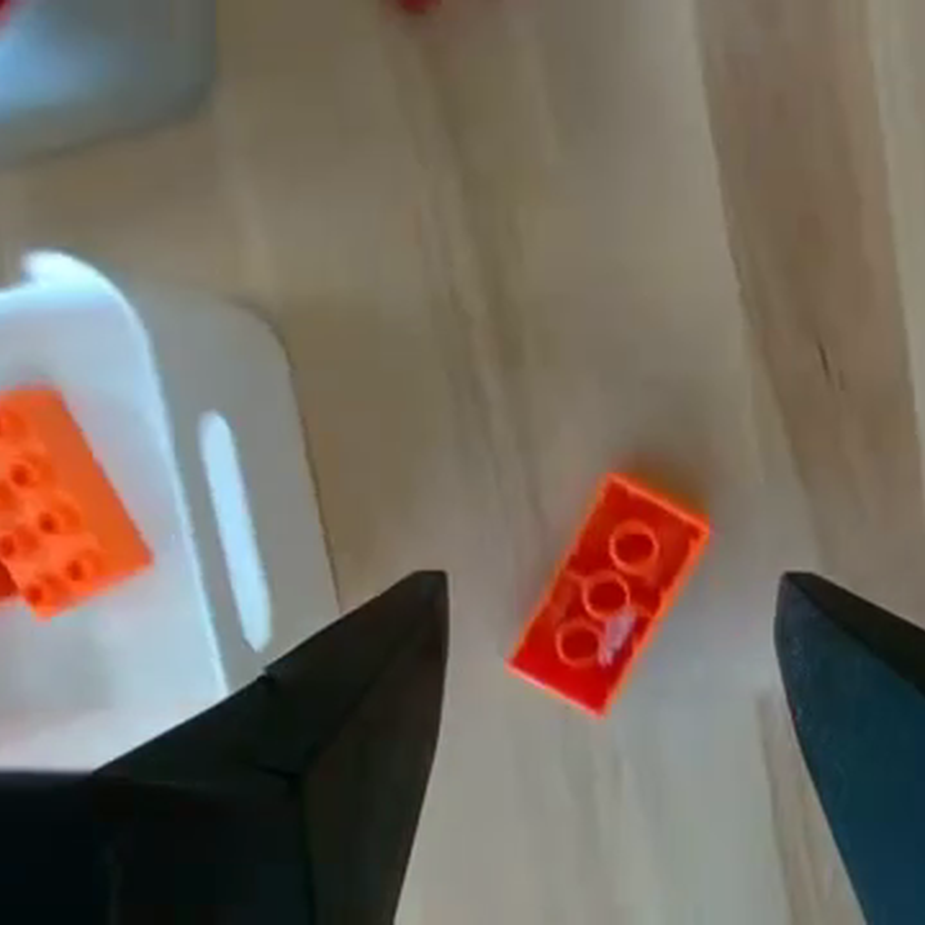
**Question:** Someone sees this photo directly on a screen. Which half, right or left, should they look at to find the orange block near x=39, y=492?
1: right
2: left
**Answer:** 2: left

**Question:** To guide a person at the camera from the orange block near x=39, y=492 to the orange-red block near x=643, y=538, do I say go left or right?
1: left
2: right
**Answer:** 2: right

